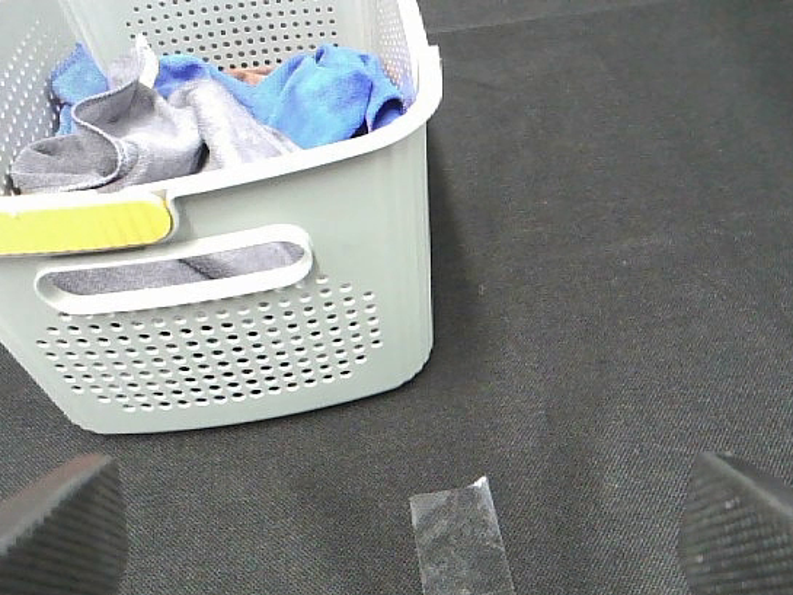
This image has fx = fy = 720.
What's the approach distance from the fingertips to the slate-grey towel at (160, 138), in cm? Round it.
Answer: 35cm
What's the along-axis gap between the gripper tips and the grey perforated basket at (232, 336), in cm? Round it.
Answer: 23cm
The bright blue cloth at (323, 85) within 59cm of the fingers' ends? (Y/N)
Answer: Y
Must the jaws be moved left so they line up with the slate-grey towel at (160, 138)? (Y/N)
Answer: Y
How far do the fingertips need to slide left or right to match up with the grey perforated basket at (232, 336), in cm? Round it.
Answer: 8cm left
